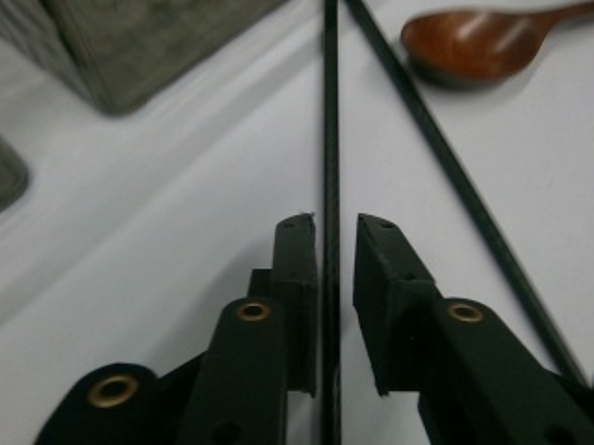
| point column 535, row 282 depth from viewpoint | 12.6 cm |
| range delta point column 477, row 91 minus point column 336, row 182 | 2.6 cm |
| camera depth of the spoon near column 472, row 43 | 15.4 cm |
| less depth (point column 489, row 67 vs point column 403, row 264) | Point column 403, row 264 |
